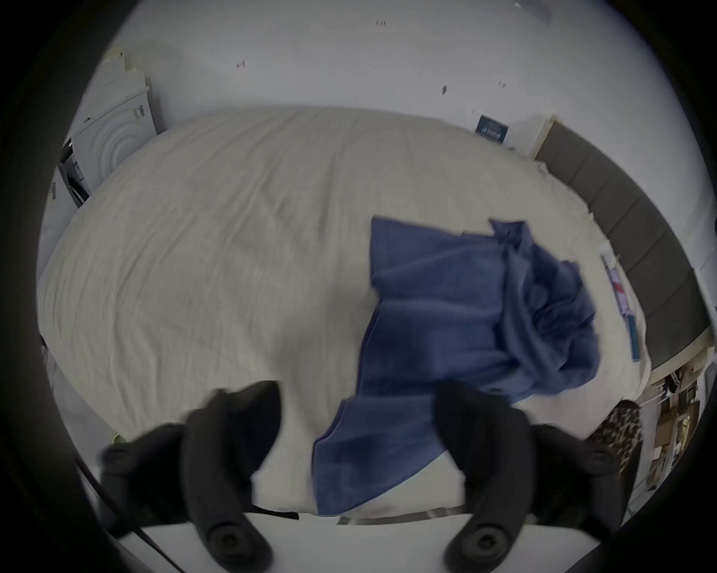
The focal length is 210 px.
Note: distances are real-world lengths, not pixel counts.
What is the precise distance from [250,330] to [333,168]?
0.30m

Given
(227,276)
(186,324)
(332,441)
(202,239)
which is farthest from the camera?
(202,239)

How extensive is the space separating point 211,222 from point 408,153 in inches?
16.45

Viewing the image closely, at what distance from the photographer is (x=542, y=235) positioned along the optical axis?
12.83 inches

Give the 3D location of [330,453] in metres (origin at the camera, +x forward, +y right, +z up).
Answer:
(0.133, -0.023, -0.132)

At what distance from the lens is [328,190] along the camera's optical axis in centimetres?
29.4

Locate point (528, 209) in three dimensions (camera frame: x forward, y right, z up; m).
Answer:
(0.372, 0.401, 0.184)

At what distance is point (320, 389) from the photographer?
0.16m

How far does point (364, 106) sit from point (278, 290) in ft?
3.32

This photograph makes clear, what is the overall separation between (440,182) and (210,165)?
471 mm

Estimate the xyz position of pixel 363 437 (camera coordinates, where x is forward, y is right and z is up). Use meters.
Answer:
(0.148, 0.003, -0.126)

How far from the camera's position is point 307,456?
13.1cm

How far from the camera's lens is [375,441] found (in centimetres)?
14.6

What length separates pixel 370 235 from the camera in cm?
25.5

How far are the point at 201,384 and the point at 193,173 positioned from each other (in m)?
0.41

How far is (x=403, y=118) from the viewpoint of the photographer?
2.097ft

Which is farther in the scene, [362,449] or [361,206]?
[361,206]

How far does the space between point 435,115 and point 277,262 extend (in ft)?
3.49

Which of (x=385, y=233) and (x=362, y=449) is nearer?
(x=362, y=449)

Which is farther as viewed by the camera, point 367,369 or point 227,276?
point 227,276

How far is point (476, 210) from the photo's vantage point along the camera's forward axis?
1.059 feet

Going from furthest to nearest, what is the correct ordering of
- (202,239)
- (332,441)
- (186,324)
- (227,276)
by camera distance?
(202,239), (227,276), (186,324), (332,441)

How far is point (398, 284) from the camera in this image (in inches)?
8.55
